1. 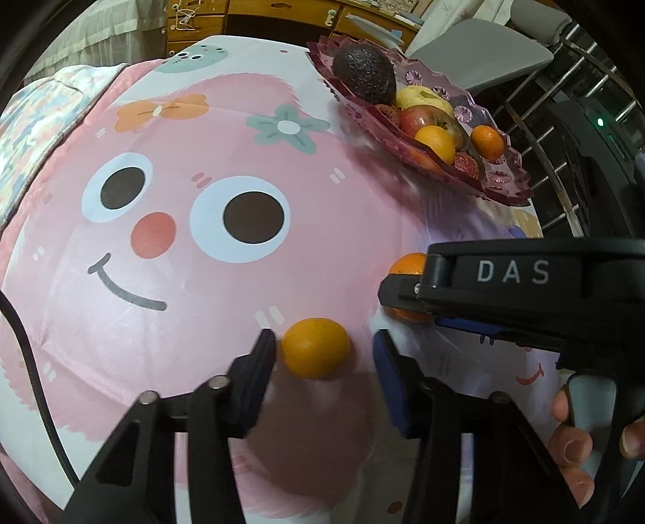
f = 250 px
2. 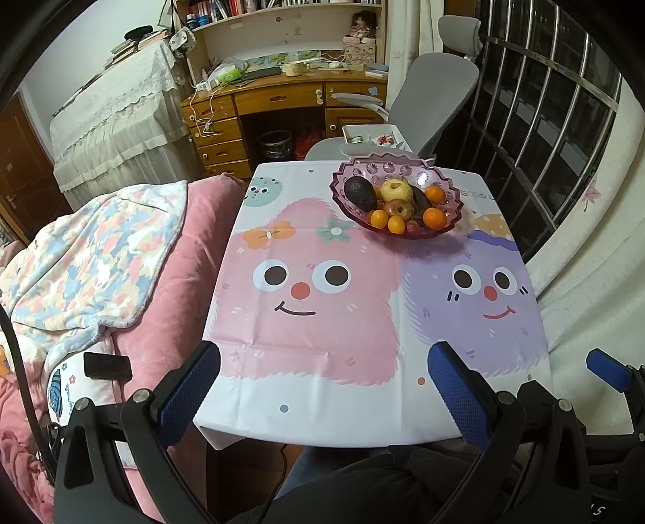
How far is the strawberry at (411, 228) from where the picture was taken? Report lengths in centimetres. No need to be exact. About 41 cm
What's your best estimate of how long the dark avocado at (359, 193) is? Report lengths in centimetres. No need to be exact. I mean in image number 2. About 8 cm
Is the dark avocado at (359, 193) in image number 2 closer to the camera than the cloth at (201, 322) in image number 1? No
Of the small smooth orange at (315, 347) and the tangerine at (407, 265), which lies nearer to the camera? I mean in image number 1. The small smooth orange
